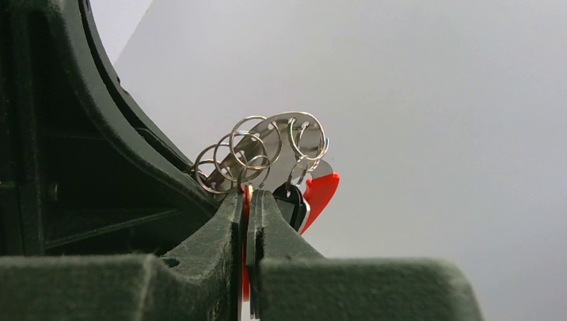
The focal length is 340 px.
Operator: From the camera's point of view, is the surface at [548, 35] or the surface at [131, 28] farther away?
1. the surface at [131, 28]
2. the surface at [548, 35]
Robot: 1
Operator: What's the z-distance of the surface at [423, 2] from the camera?
1. 702 millimetres
2. 479 millimetres
Robot: 1
Operator: How far away does the surface at [226, 211] sit from the point where this was shot?
1. 53 millimetres
2. 242 millimetres
3. 518 millimetres
4. 114 millimetres
Robot: 4
Operator: How far off is the surface at [560, 128] from whoever took this picture?
1. 673 millimetres
2. 1202 millimetres
3. 377 millimetres
4. 2147 millimetres
Robot: 1
